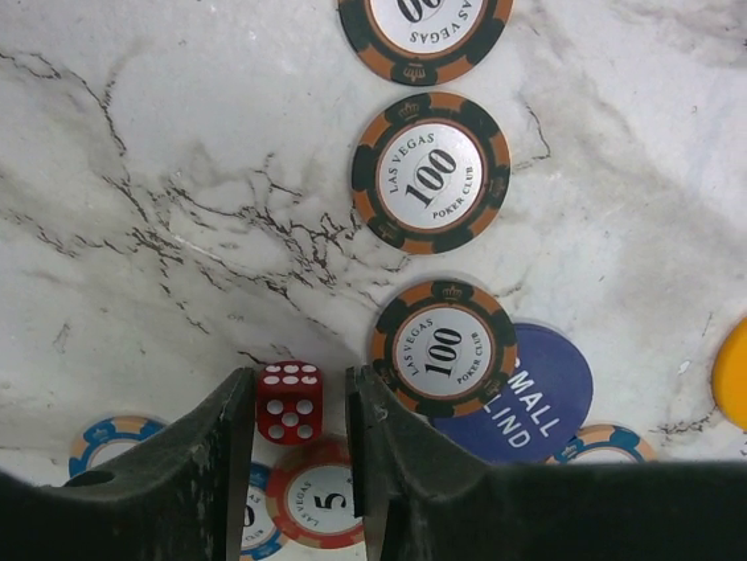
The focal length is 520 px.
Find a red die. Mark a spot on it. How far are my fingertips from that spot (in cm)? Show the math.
Where the fingertips would meet: at (307, 378), depth ≈ 14.9 cm
Red die: at (290, 387), depth ≈ 14.3 cm
Ahead = object depth − fingertip depth = 14.3 − 14.9 = -0.6 cm
Right of the fingertips ≈ -0.5 cm
Down from the fingertips ≈ 0.2 cm
Straight-line distance = √(ahead² + right² + down²) = √((-0.6)² + (-0.5)² + 0.2²) = 0.8 cm
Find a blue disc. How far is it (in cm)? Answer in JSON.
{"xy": [542, 405], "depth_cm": 15.5}
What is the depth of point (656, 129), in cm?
12.9
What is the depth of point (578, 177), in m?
0.133
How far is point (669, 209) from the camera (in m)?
0.137
